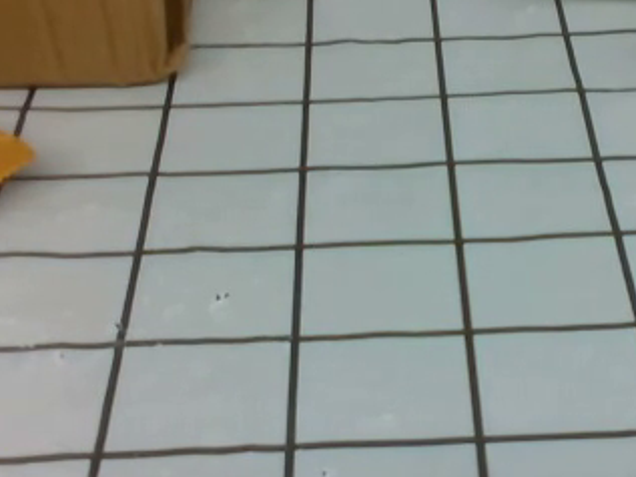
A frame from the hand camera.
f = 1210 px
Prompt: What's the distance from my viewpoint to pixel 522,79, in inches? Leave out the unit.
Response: 16.8

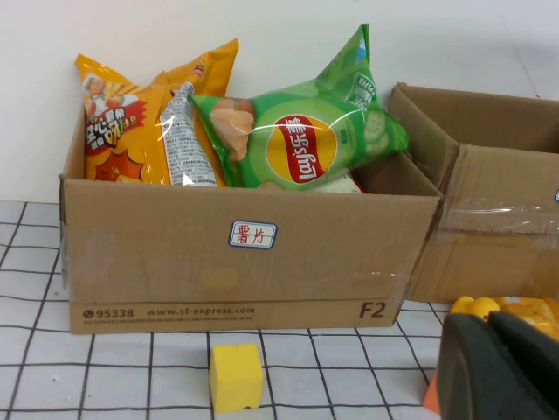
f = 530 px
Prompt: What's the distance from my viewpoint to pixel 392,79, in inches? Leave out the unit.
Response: 24.4

